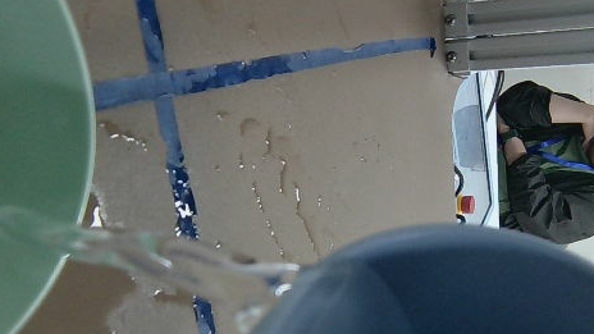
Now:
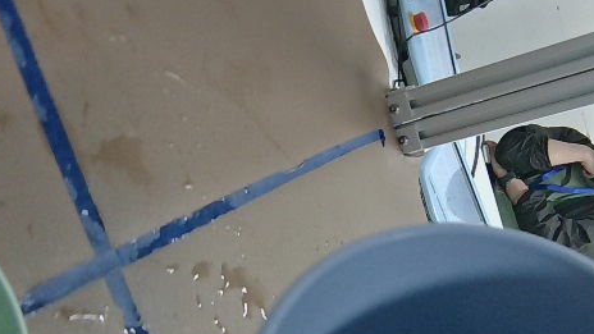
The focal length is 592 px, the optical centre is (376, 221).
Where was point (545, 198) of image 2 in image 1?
[539, 166]
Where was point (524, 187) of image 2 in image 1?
[522, 150]
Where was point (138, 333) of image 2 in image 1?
[179, 175]
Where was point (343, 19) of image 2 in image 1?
out of view
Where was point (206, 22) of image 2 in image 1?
out of view
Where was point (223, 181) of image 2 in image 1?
[284, 37]
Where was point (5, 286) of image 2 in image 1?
[79, 53]
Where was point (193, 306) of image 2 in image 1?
[235, 164]
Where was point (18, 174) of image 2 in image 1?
out of view
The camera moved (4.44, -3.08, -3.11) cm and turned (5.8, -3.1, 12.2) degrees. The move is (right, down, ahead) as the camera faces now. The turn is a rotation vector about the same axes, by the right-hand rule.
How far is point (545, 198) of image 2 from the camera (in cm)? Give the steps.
In image 1: (539, 166)
Lens distortion: small
With the camera's turn undone = (539, 166) rotated by (-5.8, 3.1, -12.2) degrees = (563, 188)
Parallax in x = 563 - 545 = 18 px
Pixels from centre = 563 - 376 = 187 px
Depth = (focal length * move right - pixels from centre * move ahead) / parallax = (592 * 4.44 - 187 * (-3.11)) / 18 = (2628.48 - (-581.57)) / 18 = 3210.05 / 18 = 178.3 cm
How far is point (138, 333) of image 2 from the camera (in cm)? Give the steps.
In image 1: (179, 175)
Lens distortion: small
With the camera's turn undone = (179, 175) rotated by (-5.8, 3.1, -12.2) degrees = (215, 273)
Parallax in x = 215 - 138 = 77 px
Pixels from centre = 215 - 376 = -161 px
Depth = (focal length * move right - pixels from centre * move ahead) / parallax = (592 * 4.44 - (-161) * (-3.11)) / 77 = (2628.48 - 500.71) / 77 = 2127.77 / 77 = 27.6 cm
